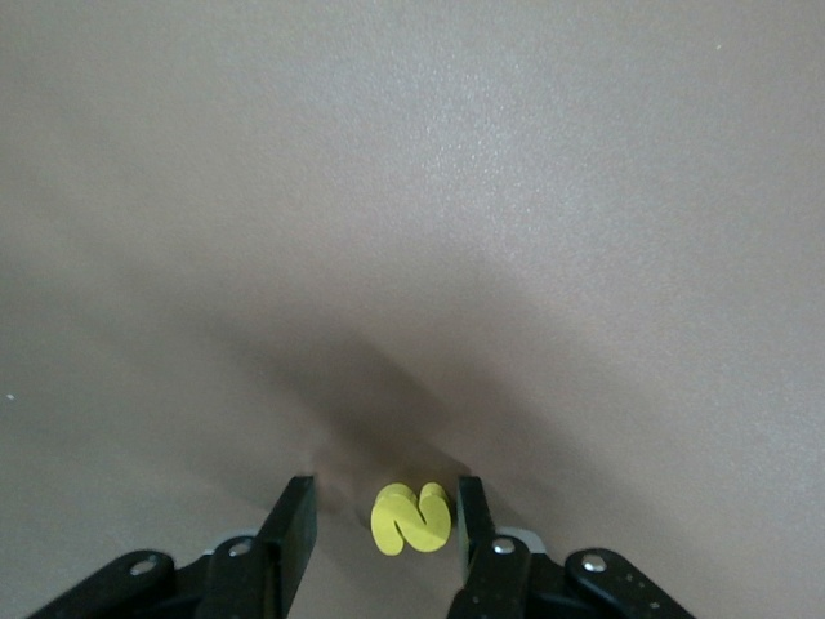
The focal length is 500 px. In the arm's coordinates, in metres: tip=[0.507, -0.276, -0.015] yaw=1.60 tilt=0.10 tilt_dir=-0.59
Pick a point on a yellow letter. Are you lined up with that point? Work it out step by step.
Yellow letter: at (400, 521)
Where the gripper would land: (385, 504)
Error right in the picture ≈ 0.006 m
Error up in the picture ≈ 0.001 m
Picture right, in the arm's axes = (cos(yaw), sin(yaw)) = (cos(1.60), sin(1.60)) = (-0.029, 1.000)
Picture up, in the arm's axes = (-sin(yaw), cos(yaw)) = (-1.000, -0.029)
Move = error right × picture right + error up × picture up = 0.006 × (-0.029, 1.000) + 0.001 × (-1.000, -0.029) = (-0.001, 0.006) m
Goal = tip + move = (0.507, -0.276) + (-0.001, 0.006) = (0.506, -0.270) m
Distance to move = √((-0.001)² + 0.006²) = 0.006 m
Lined up (within 0.02 m)? 0.006 < 0.02, so yes
